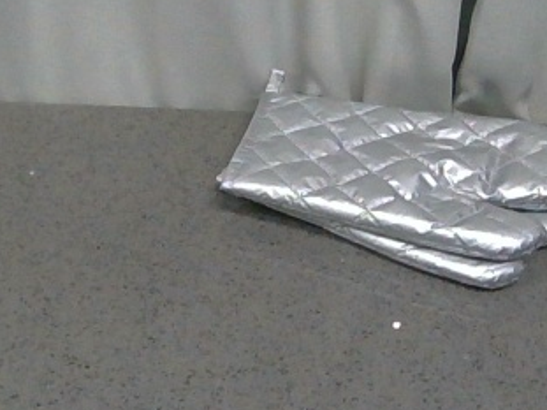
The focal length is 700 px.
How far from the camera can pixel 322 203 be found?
49.4cm

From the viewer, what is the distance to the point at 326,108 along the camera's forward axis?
0.588m

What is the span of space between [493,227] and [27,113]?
0.401 m

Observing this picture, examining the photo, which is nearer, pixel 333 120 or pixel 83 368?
pixel 83 368

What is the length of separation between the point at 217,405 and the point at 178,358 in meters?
0.040

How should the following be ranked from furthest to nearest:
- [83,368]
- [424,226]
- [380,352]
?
1. [424,226]
2. [380,352]
3. [83,368]

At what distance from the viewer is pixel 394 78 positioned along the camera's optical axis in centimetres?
62.9

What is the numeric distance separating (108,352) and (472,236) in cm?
24.7

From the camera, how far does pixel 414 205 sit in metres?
0.500

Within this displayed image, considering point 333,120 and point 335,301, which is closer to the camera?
point 335,301

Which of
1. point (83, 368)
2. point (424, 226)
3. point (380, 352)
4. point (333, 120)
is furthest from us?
point (333, 120)

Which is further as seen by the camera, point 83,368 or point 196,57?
point 196,57

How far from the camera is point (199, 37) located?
1.982 feet

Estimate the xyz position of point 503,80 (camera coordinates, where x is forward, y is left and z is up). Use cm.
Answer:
(63.6, -20.1, 11.0)

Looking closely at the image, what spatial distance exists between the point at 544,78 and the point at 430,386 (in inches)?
14.12

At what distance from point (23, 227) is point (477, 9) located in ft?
1.328

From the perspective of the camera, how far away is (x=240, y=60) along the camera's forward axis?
24.37 inches

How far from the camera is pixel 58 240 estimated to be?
486mm

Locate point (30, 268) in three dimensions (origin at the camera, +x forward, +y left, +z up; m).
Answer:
(0.461, 0.164, -0.043)

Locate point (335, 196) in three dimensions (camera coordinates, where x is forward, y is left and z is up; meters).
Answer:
(0.498, -0.042, 0.007)

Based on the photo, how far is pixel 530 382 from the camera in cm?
43.3

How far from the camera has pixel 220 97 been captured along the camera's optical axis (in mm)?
640

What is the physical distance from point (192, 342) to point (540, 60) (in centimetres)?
41.2
